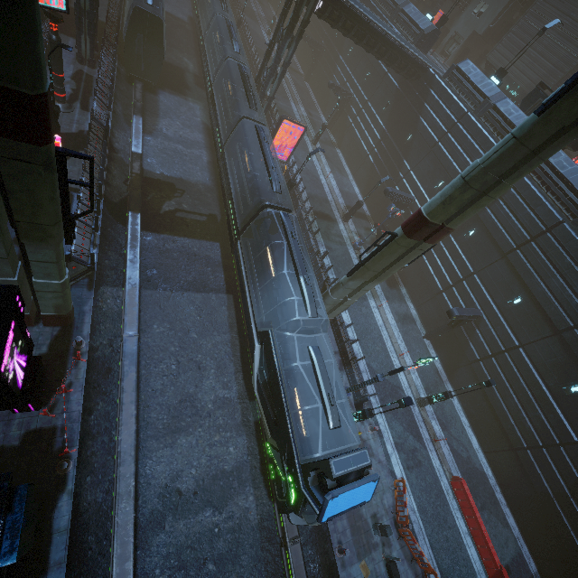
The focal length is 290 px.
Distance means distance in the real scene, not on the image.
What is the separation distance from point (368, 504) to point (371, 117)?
35.8 metres

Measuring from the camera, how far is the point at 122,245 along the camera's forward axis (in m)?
16.8

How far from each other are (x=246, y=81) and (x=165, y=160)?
333 inches

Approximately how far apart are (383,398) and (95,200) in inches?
815

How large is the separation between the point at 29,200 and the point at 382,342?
21.2m

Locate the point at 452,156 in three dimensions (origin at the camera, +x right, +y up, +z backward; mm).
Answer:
(13914, 11231, -24531)

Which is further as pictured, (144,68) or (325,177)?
(325,177)

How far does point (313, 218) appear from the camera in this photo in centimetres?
2625

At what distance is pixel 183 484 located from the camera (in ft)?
41.3

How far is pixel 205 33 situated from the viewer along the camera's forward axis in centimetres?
3172

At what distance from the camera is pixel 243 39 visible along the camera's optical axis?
39.6 m

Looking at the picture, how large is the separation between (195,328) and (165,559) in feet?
32.2

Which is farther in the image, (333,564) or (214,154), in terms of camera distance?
(214,154)

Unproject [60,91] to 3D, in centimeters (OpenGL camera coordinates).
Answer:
(-1404, 1215, -1780)

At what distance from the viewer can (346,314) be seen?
21719mm

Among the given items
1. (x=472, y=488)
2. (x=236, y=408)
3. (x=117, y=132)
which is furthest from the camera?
(x=117, y=132)

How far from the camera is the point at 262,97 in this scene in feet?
86.2

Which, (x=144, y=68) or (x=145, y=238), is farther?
(x=144, y=68)

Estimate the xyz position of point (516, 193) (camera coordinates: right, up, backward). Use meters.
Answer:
(16.14, 6.77, -20.53)

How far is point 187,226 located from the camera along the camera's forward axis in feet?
65.7

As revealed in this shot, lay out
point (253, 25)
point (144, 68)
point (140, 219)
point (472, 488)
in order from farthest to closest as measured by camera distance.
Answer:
point (253, 25), point (144, 68), point (472, 488), point (140, 219)

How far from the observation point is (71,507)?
9891mm

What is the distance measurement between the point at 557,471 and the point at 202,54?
147 ft
